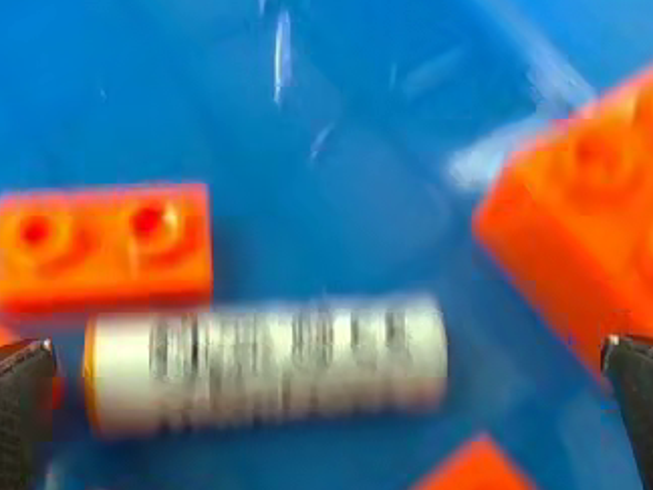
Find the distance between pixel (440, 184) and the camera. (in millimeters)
140

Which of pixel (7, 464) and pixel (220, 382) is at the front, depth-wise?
pixel (7, 464)

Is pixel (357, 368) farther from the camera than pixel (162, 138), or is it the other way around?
pixel (162, 138)

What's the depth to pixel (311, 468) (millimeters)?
112

